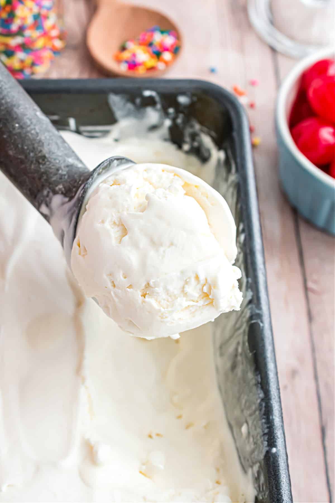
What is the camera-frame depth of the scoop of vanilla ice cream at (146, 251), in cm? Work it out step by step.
Edge pixels: (153, 163), (153, 339)
True size across the line of sight ≈ 5.9 cm
Size in pixels = 339 − 163 = 176 px
Focal length ≈ 1210 px
Distance from the camera = focal length × true size ÷ size in pixels = 1210 × 5.9 ÷ 176 = 40.6 cm
